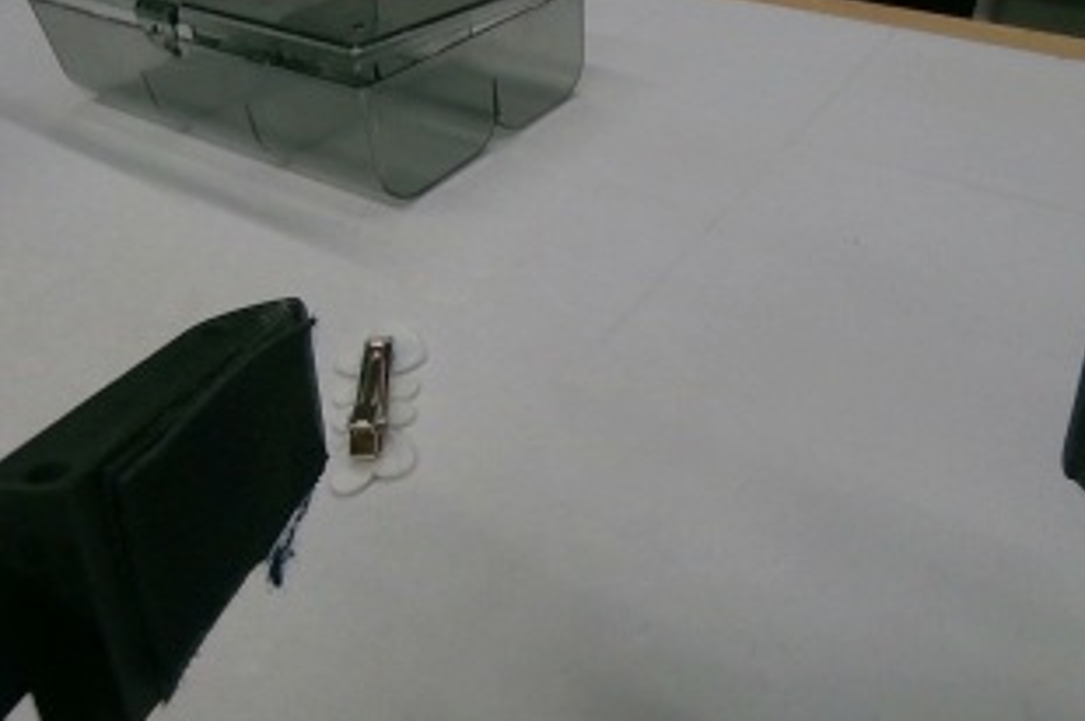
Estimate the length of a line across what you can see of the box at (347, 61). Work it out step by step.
Real size: about 21.2 cm
Endpoints: (30, 6), (564, 100)
Size in the image = sqrt((564 - 30)^2 + (100 - 6)^2) = 542 px
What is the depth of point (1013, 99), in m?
0.32
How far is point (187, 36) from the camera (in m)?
0.26
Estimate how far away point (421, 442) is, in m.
0.17
